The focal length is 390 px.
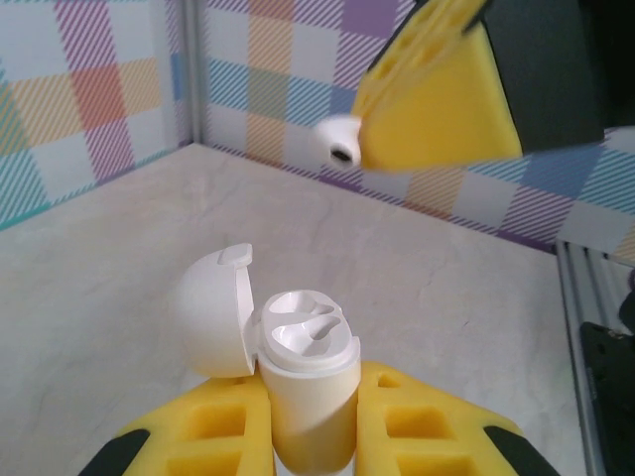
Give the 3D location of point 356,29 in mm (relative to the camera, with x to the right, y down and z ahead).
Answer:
(73, -344, 633)

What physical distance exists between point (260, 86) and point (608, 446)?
28.71 inches

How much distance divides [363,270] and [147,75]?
0.53 metres

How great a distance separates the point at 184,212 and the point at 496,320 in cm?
46.0

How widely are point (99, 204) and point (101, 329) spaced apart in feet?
0.85

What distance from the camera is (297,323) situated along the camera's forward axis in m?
0.08

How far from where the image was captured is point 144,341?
0.39 m

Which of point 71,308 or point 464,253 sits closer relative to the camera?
point 71,308

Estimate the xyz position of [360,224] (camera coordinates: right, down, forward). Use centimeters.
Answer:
(7.8, -2.3, 62.3)

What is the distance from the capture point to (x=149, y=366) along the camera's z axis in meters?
0.37

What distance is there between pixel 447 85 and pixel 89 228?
55.9cm

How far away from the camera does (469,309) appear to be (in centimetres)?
48.7

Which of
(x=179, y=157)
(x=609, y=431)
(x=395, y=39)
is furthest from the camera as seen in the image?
(x=179, y=157)

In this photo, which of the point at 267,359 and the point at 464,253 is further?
the point at 464,253

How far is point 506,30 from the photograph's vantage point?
9.0 cm

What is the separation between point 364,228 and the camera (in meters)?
0.62

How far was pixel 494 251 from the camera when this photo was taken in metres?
0.60

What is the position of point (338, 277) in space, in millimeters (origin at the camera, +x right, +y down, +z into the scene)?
(35, 49, 510)

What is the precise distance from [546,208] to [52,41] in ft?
2.58

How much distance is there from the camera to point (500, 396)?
386 millimetres

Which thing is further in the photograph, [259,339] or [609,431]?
[609,431]

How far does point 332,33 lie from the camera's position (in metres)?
0.65

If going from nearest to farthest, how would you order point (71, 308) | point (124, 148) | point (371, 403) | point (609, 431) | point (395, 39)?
point (371, 403) → point (395, 39) → point (609, 431) → point (71, 308) → point (124, 148)
